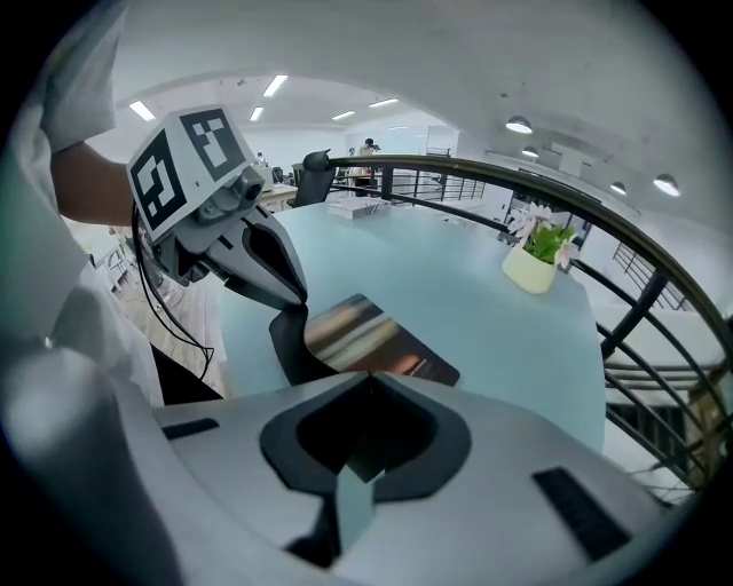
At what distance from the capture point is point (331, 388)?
82 millimetres

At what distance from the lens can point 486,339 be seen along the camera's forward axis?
0.223m

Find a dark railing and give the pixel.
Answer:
(550, 195)

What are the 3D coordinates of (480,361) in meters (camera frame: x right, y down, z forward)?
(0.143, 0.096, 0.197)

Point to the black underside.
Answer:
[286,343]

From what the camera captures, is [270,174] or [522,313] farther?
[270,174]

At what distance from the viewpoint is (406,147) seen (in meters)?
4.472

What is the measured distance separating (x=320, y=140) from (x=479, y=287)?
7130 mm

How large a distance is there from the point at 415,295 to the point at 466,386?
165mm

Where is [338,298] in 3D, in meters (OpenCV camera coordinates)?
(-0.057, 0.016, 0.289)

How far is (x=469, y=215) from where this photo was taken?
69.7 cm

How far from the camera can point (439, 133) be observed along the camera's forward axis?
381.4cm

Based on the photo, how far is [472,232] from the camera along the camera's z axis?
0.573 m

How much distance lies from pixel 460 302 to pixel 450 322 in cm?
5.6

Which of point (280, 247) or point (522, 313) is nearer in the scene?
point (280, 247)

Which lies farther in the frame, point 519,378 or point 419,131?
point 419,131

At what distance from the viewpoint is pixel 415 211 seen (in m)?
0.757

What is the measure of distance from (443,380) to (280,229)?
0.835 feet

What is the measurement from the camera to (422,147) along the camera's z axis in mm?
4227
